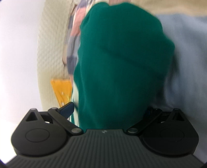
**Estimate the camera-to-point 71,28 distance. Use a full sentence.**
The z-distance from the camera to point 71,28 is 31.3 inches.

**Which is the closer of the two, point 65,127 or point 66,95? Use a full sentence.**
Between point 65,127 and point 66,95, the one more in the foreground is point 65,127.

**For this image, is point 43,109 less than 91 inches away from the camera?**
yes

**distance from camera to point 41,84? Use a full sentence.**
Point 41,84 has a depth from the camera of 43.4 inches.

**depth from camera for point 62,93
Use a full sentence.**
The distance from the camera to point 62,93 is 41.7 inches.

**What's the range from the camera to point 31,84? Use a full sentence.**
The camera is separated from point 31,84 by 43.2 inches.

